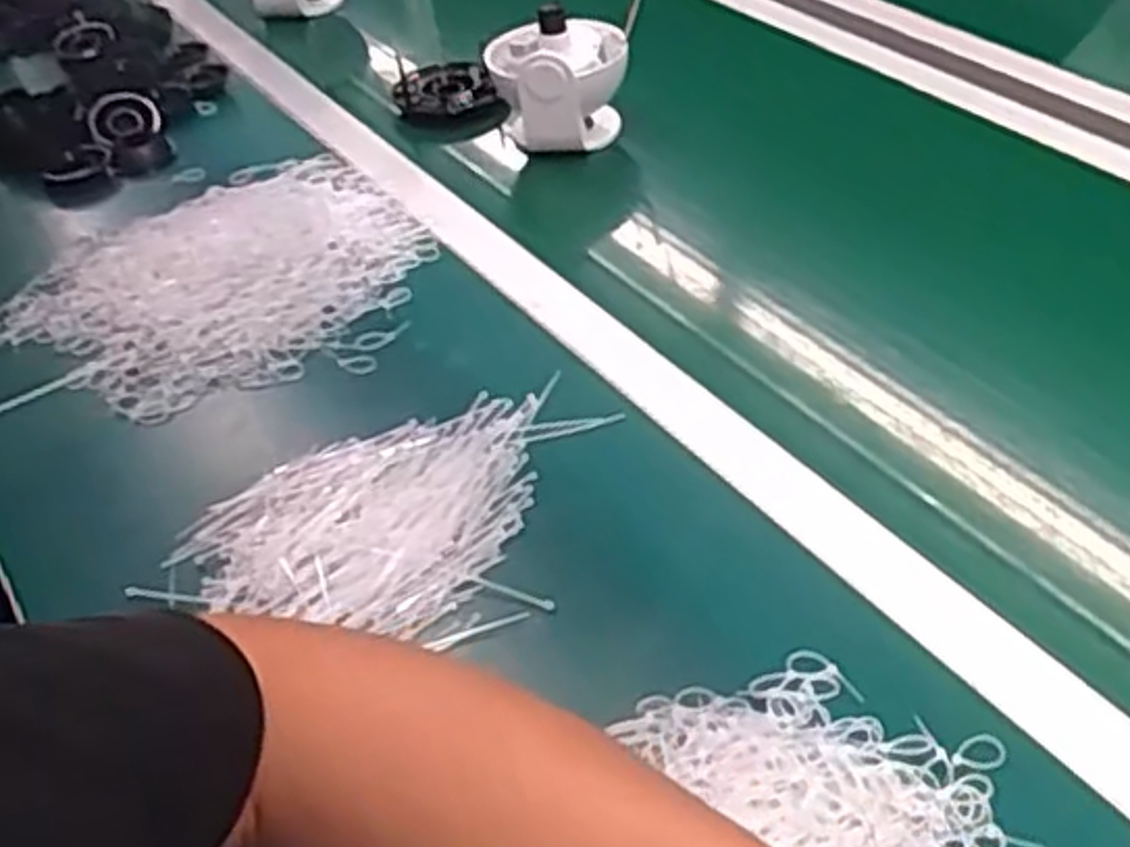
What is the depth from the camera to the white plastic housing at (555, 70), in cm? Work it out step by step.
Edge pixels: (554, 4), (554, 155)
True span parallel to the image plane ≈ 12.7 cm
Apparent span = 155 − 4 = 151 px
Focal length ≈ 1190 px
Depth = focal length × true span / apparent span = 1190 × 12.7 / 151 = 100.1 cm
